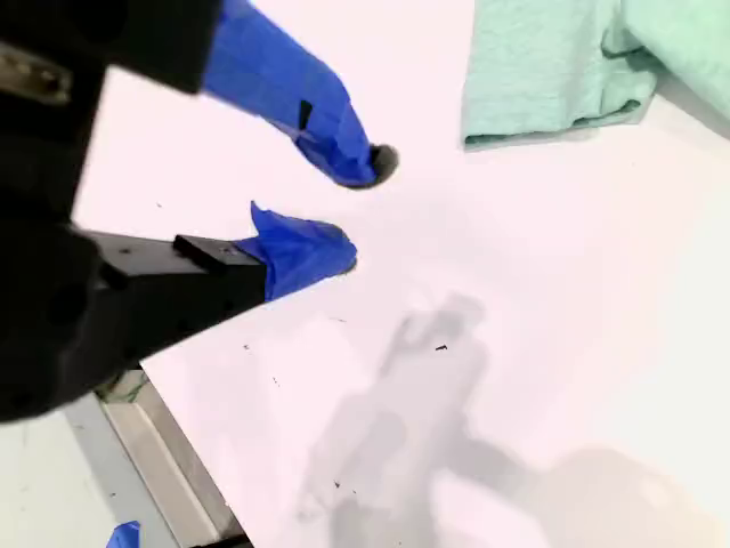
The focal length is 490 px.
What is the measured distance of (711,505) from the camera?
0.14 metres

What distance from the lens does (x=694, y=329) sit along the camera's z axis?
0.486 ft

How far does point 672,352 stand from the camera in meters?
0.15

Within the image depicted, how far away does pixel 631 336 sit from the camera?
0.16 metres
